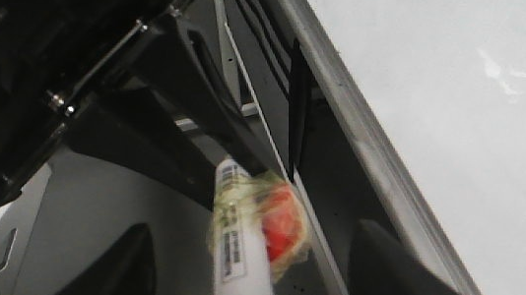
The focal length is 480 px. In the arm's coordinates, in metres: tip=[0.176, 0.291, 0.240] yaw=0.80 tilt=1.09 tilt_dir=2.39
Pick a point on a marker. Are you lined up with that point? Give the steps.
Marker: pixel (243, 284)
Going straight down, the gripper lands at: (260, 257)
Error right in the picture ≈ -0.003 m
Error up in the picture ≈ -0.008 m
Picture right, in the arm's axes = (cos(yaw), sin(yaw)) = (cos(0.80), sin(0.80)) = (0.697, 0.717)
Picture up, in the arm's axes = (-sin(yaw), cos(yaw)) = (-0.717, 0.697)
Move = error right * picture right + error up * picture up = -0.003 * (0.697, 0.717) + (-0.008) * (-0.717, 0.697) = (0.004, -0.008) m
Target = tip + move = (0.176, 0.291) + (0.004, -0.008) = (0.180, 0.283) m
Length of the move = sqrt(0.004^2 + (-0.008)^2) = 0.009 m
Lined up (within 0.02 m)? 0.009 < 0.02, so yes
